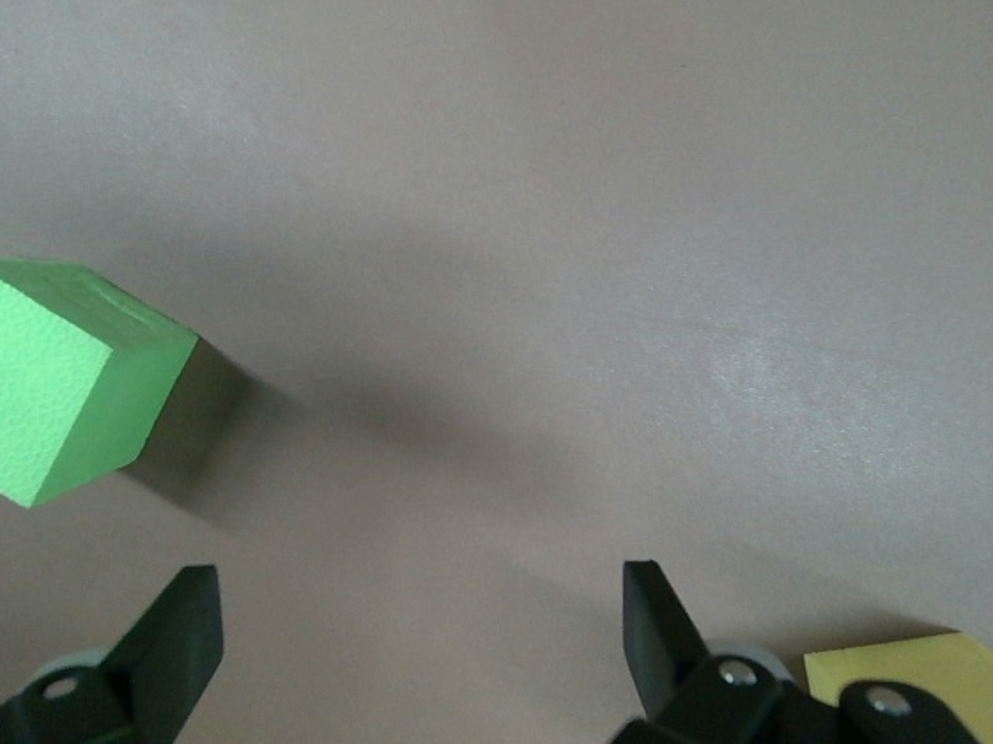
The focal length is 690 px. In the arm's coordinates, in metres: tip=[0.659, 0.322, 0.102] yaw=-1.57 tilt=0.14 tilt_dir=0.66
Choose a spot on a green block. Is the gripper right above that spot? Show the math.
Green block: pixel (36, 376)
Spot straight below the gripper: (460, 472)
Error right in the picture ≈ -0.132 m
Error up in the picture ≈ 0.043 m
Picture right, in the arm's axes = (cos(yaw), sin(yaw)) = (cos(-1.57), sin(-1.57)) = (0.001, -1.000)
Picture up, in the arm's axes = (-sin(yaw), cos(yaw)) = (1.000, 0.001)
Move = error right · picture right + error up · picture up = -0.132 · (0.001, -1.000) + 0.043 · (1.000, 0.001) = (0.043, 0.132) m
Goal = tip + move = (0.659, 0.322) + (0.043, 0.132) = (0.702, 0.454) m
Length of the move = √(0.043² + 0.132²) = 0.139 m
Lined up (within 0.02 m)? 0.139 ≥ 0.02, so no
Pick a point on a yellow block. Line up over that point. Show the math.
Yellow block: pixel (956, 668)
Spot straight below the gripper: (460, 472)
Error right in the picture ≈ 0.175 m
Error up in the picture ≈ -0.064 m
Picture right, in the arm's axes = (cos(yaw), sin(yaw)) = (cos(-1.57), sin(-1.57)) = (0.001, -1.000)
Picture up, in the arm's axes = (-sin(yaw), cos(yaw)) = (1.000, 0.001)
Move = error right · picture right + error up · picture up = 0.175 · (0.001, -1.000) + (-0.064) · (1.000, 0.001) = (-0.064, -0.175) m
Goal = tip + move = (0.659, 0.322) + (-0.064, -0.175) = (0.595, 0.147) m
Length of the move = √((-0.064)² + (-0.175)²) = 0.186 m
Lined up before moving (within 0.02 m)? 0.186 ≥ 0.02, so no
